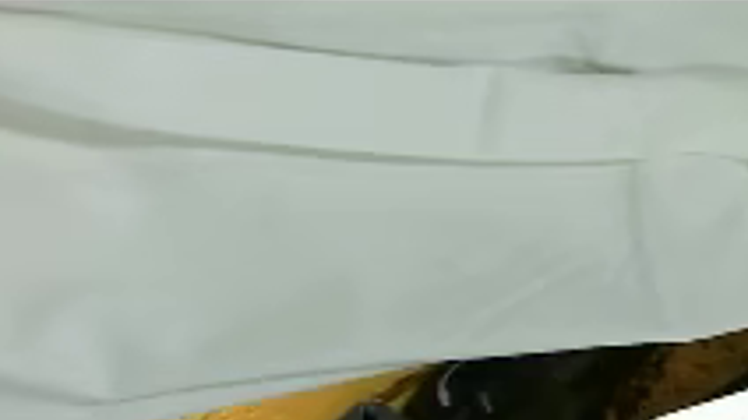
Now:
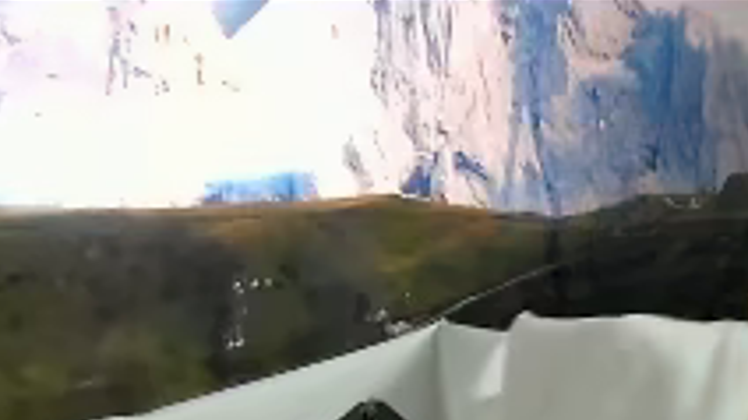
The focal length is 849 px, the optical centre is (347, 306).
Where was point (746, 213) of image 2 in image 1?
out of view
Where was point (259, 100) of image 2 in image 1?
out of view
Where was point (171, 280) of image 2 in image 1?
out of view
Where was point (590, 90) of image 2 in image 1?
out of view
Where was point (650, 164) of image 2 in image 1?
out of view
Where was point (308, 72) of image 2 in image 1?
out of view
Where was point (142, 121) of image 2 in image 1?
out of view
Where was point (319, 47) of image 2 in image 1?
out of view
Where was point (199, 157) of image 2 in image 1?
out of view
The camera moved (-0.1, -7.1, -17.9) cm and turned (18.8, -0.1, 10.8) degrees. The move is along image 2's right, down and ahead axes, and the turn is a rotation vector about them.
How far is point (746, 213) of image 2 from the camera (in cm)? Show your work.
In image 1: out of view, so can't triangulate
Depth by eye ≈ 66.1 cm
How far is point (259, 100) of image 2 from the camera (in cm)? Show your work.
In image 1: out of view, so can't triangulate
Depth by eye ≈ 49.1 cm
